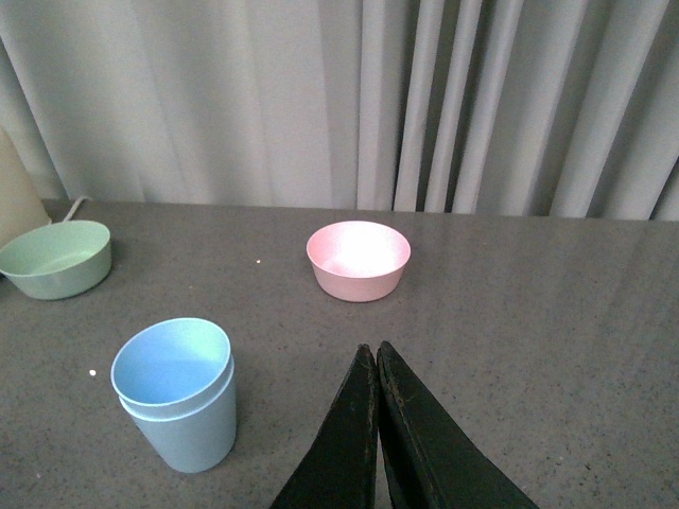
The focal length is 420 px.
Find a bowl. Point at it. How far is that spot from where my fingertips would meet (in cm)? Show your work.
Where the fingertips would meet: pixel (372, 354), depth ≈ 10.0 cm
Bowl: pixel (359, 257), depth ≈ 54.0 cm
Ahead = object depth − fingertip depth = 54.0 − 10.0 = 44.0 cm
Right of the fingertips ≈ 1.7 cm
Down from the fingertips ≈ -2.6 cm
Distance = √(ahead² + right² + down²) = √(44.0² + 1.7² + (-2.6)²) = 44.1 cm
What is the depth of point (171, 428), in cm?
26.5
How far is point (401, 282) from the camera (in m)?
0.51
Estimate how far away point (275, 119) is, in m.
0.61
